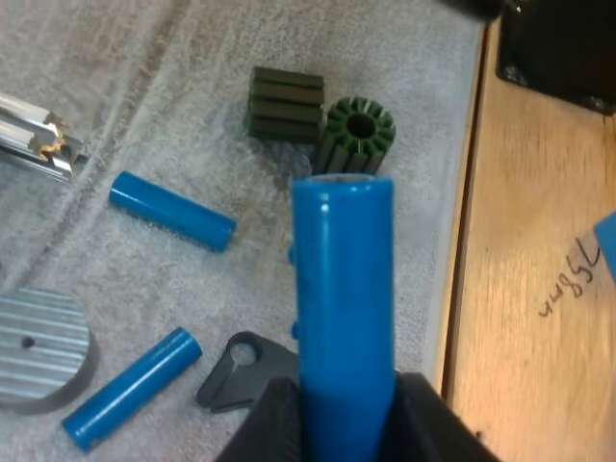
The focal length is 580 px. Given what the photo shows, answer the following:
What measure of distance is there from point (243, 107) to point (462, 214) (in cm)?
15.0

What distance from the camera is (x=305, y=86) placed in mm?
329

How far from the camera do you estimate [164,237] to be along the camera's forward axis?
12.24 inches

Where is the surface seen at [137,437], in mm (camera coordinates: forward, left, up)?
(266, 82, -88)

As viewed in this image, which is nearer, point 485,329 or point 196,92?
point 485,329

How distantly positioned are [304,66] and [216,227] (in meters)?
0.140

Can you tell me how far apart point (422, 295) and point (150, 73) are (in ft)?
0.681

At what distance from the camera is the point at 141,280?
298 millimetres

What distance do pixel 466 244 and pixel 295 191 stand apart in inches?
11.08

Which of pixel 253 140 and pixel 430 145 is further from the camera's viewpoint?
pixel 430 145

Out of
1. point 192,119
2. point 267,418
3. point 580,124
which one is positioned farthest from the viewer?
point 580,124

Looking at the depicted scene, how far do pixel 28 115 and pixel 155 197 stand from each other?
0.246 ft

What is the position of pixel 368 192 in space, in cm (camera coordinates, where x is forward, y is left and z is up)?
(8.2, -0.7, 0.7)

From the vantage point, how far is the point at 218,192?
0.330m

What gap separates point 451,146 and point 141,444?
0.254 m

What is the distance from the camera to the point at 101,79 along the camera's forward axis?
0.344 m

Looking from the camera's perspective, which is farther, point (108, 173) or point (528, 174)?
point (528, 174)

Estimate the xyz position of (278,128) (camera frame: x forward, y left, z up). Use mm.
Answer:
(332, 24, 64)

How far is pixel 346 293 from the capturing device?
0.085 metres

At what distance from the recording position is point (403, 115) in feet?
1.261

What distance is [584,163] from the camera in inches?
15.73

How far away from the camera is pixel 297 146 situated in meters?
0.354

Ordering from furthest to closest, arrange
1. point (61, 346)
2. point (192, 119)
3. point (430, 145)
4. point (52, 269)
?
point (430, 145)
point (192, 119)
point (52, 269)
point (61, 346)
